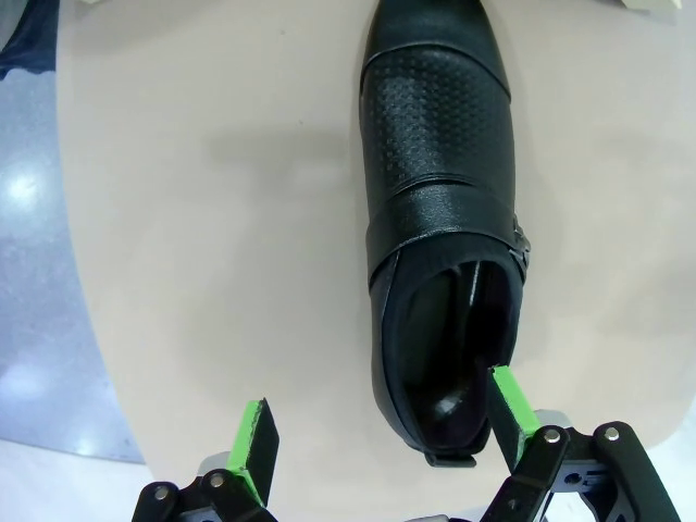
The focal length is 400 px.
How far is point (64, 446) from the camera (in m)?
1.397
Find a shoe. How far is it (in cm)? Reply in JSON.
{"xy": [448, 247], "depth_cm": 14.8}
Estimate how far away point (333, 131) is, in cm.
22.4
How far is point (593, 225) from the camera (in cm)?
25.7
